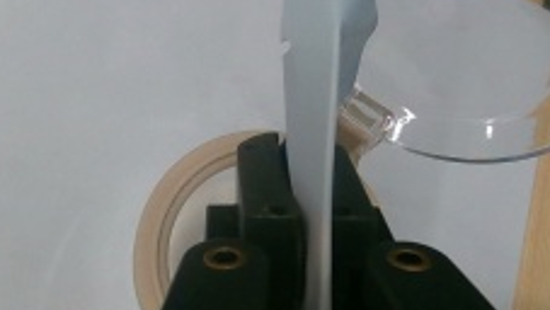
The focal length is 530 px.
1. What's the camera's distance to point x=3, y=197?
Around 231 mm
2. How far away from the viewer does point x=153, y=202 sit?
Around 158 mm
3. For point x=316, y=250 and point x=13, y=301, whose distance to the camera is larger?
Point x=13, y=301
